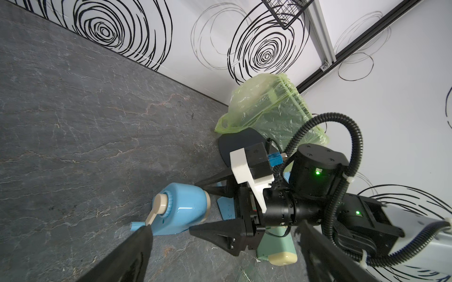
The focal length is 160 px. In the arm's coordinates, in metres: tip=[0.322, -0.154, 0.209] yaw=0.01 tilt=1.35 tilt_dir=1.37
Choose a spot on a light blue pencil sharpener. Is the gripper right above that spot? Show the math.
Light blue pencil sharpener: pixel (181, 204)
Going straight down, the gripper lands at: (113, 275)
Error right in the image ≈ 0.031 m
Error up in the image ≈ 0.068 m
Image right, in the arm's axes = (cos(yaw), sin(yaw)) = (cos(0.01), sin(0.01)) = (1.000, 0.010)
Image up, in the arm's axes = (-sin(yaw), cos(yaw)) = (-0.010, 1.000)
Move = error right · image right + error up · image up = 0.031 · (1.000, 0.010) + 0.068 · (-0.010, 1.000) = (0.030, 0.068) m
Goal = tip + move = (0.322, -0.154) + (0.030, 0.068) = (0.352, -0.086) m
Distance to move = √(0.030² + 0.068²) = 0.074 m
Lined up (within 0.02 m)? 0.074 ≥ 0.02, so no
